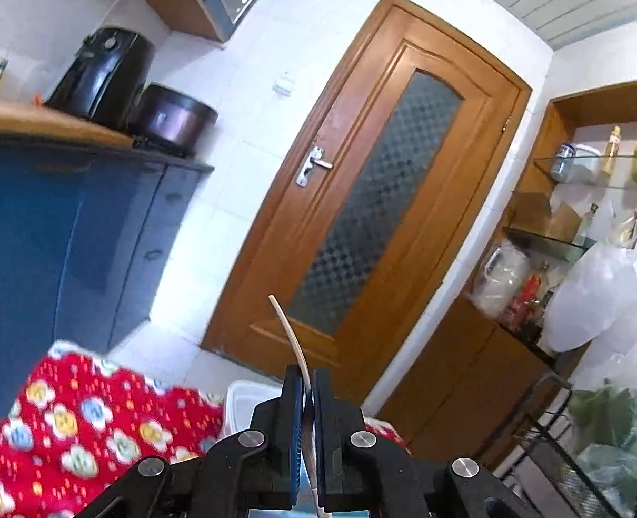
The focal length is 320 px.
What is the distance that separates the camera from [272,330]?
1457 mm

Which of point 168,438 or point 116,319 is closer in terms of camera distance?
point 168,438

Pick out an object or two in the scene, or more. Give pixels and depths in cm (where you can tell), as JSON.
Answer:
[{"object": "dark cooker", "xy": [172, 113], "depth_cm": 94.7}, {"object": "wooden counter", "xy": [12, 120]}, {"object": "black fryer", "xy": [103, 76], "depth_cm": 59.7}, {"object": "brown wooden door", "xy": [370, 181], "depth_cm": 134.7}, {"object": "wooden niche", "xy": [600, 156]}]

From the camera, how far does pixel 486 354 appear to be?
96.9cm

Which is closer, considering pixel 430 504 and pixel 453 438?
pixel 430 504

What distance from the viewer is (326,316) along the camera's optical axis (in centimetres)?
146.5

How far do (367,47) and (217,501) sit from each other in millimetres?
1543

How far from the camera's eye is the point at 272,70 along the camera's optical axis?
1.221 metres

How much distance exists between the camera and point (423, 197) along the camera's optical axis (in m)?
1.365

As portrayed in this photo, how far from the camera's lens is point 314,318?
57.66 inches

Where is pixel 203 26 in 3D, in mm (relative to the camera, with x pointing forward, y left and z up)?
(1007, 449, 954)

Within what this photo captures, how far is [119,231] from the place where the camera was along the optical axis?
784mm

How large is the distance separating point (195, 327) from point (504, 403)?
1322 mm

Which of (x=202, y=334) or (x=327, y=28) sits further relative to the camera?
(x=202, y=334)

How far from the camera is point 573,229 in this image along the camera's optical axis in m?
0.948

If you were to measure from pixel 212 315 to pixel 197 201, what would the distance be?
1.698ft

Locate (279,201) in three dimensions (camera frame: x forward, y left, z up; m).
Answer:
(1.337, 0.162, 0.240)

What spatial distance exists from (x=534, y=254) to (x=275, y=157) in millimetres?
1146
